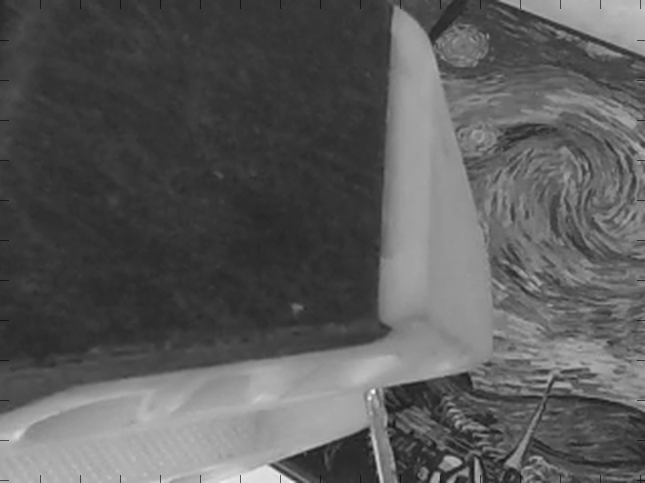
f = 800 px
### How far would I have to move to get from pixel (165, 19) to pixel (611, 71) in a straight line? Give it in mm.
151 millimetres

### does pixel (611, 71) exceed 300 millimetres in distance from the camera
no

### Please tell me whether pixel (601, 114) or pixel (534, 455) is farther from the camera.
pixel (601, 114)

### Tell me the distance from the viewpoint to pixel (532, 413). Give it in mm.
163 millimetres

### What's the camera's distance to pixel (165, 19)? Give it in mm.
67 millimetres

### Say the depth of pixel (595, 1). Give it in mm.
289 millimetres

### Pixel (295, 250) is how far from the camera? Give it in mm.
65 millimetres

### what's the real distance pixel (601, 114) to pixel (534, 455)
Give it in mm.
83 millimetres

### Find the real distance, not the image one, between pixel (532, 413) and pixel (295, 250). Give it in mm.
114 millimetres

